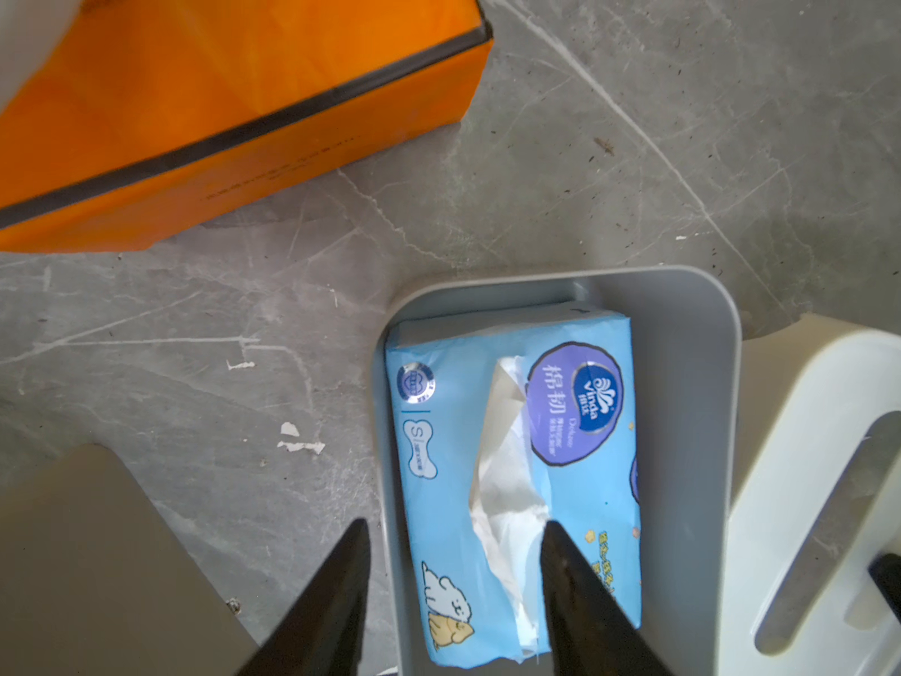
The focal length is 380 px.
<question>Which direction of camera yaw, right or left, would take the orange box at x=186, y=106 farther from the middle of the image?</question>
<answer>Right.</answer>
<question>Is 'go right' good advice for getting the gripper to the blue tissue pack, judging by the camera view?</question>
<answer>Yes.</answer>
